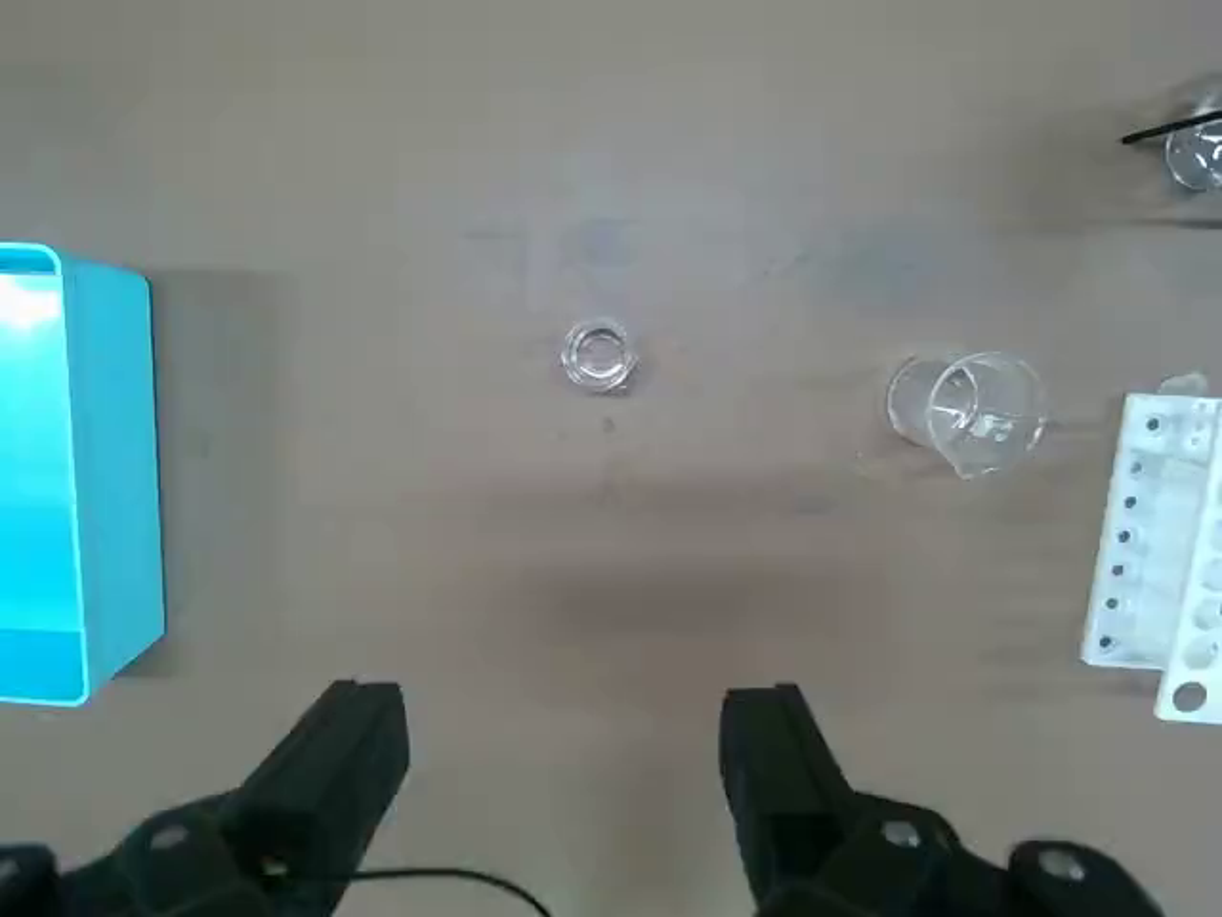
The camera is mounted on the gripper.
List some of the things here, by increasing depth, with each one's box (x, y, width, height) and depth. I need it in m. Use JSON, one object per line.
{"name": "blue plastic box", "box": [0, 243, 164, 464], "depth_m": 0.520}
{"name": "clear glass beaker", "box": [886, 352, 162, 128], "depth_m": 0.571}
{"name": "clear glass beaker", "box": [561, 317, 77, 77], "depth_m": 0.573}

